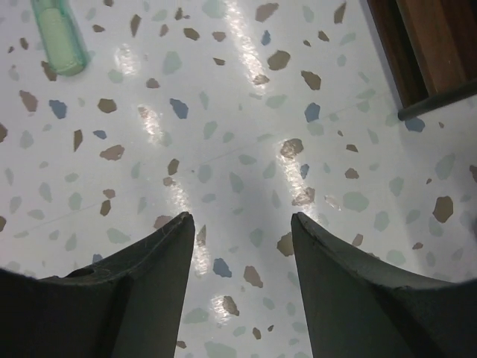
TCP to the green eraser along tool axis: 0.16 metres
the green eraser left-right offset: left: 0.14 metres
